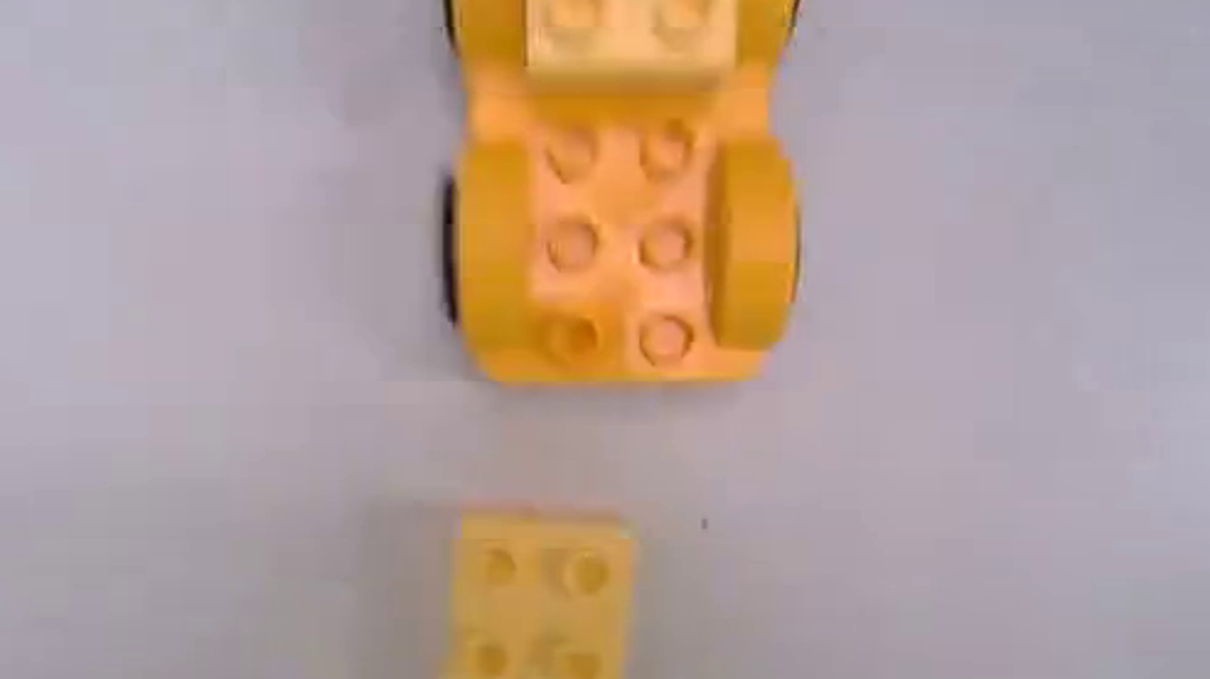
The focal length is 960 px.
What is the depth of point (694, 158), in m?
0.166
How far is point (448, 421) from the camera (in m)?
0.193
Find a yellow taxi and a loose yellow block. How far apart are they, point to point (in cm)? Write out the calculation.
Yellow taxi: pixel (620, 266), depth ≈ 16.8 cm
Loose yellow block: pixel (537, 640), depth ≈ 17.9 cm
Difference in the image plane ≈ 6.9 cm
Depth difference = 17.9 - 16.8 = 1.1 cm
Distance = sqrt(difference in the image plane^2 + depth difference^2) = sqrt(6.9^2 + 1.1^2) = 7.0 cm
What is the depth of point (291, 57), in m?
0.186
